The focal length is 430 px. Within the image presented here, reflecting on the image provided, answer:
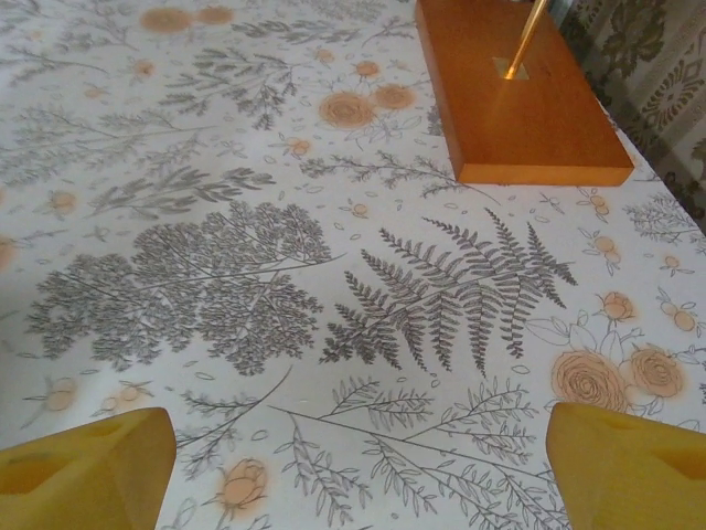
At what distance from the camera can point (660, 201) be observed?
0.296m

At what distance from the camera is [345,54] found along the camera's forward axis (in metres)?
0.353

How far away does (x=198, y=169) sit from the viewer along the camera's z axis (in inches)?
10.75

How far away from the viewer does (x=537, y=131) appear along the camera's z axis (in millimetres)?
295

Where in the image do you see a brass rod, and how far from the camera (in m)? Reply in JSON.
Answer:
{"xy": [528, 33], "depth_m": 0.313}

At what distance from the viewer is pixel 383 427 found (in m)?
0.200

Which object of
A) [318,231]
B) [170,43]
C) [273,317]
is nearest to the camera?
[273,317]

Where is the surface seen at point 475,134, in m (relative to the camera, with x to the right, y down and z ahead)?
(0.081, -0.087, 0.288)

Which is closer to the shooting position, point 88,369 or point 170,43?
point 88,369

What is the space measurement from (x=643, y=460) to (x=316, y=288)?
0.601 ft

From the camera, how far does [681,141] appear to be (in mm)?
345

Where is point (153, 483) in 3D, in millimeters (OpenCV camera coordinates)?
(-41, 44, 87)

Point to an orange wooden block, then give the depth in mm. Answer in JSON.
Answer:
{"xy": [513, 93], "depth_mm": 317}

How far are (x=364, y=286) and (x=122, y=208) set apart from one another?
0.150 meters

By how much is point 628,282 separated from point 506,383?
0.355ft

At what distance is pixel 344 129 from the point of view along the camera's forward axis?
305mm

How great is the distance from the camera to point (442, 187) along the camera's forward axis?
284 mm

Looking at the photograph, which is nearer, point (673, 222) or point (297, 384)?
point (297, 384)

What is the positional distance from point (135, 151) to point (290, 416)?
0.198m
